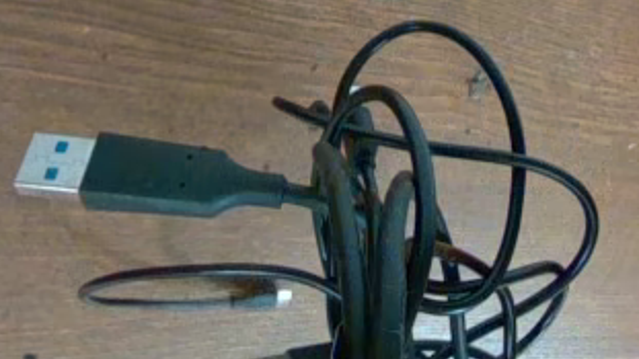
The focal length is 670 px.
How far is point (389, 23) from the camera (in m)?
0.33
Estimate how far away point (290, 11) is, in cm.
30.5
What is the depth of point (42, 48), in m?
0.26
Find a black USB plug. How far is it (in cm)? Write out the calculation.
Location: (128, 173)
Edge pixels: (162, 212), (167, 142)
Span in pixels = √((167 - 162)² + (212 - 142)²) = 70 px
Physical span ≈ 1.9 cm
Depth = focal length · physical span / span in pixels = 670 · 1.9 / 70 = 18.2 cm
